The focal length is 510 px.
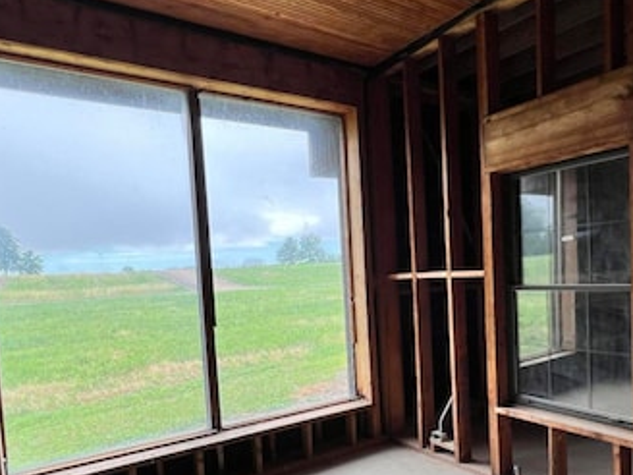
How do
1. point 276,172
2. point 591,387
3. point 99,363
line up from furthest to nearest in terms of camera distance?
1. point 276,172
2. point 99,363
3. point 591,387

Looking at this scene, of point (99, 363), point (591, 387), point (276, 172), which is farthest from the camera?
point (276, 172)

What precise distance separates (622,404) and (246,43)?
3691 millimetres

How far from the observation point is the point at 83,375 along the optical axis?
3596mm

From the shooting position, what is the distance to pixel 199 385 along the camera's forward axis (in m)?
3.93

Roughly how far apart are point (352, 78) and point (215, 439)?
10.6ft

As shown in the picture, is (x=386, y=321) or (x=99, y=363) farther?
(x=386, y=321)

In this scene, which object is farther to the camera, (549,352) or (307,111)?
(307,111)

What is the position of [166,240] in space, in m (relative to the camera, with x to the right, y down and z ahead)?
(-1.06, 0.05, 3.94)

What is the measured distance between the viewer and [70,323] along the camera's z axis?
11.9ft

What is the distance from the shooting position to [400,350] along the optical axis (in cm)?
464

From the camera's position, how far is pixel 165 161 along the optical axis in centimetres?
401

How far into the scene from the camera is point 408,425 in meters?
4.65

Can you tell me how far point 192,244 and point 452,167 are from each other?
2.08m

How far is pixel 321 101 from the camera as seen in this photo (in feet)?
14.9

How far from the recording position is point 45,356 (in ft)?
11.6

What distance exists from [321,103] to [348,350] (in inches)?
86.9

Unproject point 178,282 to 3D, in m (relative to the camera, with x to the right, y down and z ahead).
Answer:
(-0.99, 0.37, 3.96)

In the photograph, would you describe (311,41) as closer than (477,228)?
Yes

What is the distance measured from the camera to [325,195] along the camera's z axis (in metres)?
4.64

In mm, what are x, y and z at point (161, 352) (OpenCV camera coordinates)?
(-1106, 867, 3840)

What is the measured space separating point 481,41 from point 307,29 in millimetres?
1305

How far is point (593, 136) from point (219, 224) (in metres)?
2.70
